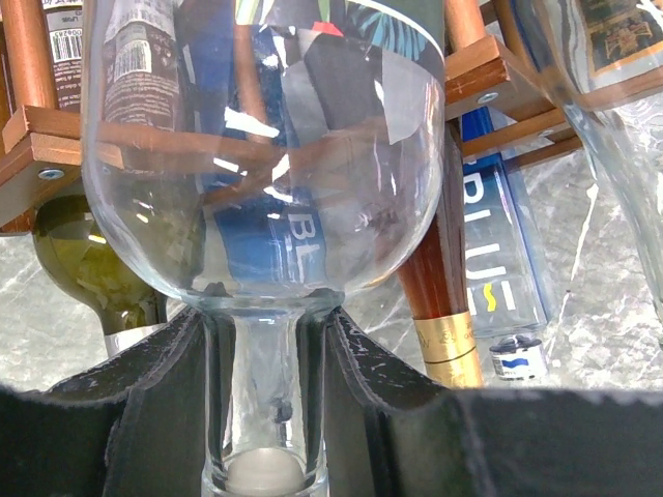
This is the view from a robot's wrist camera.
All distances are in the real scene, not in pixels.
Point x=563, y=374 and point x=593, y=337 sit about 45 millimetres from each other.
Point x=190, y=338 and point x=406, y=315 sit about 307 millimetres from each other.
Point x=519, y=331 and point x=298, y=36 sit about 275 millimetres from each other.
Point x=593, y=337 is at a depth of 418 millimetres.
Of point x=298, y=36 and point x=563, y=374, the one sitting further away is point x=563, y=374.
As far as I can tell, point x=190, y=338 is 98 millimetres from the camera.
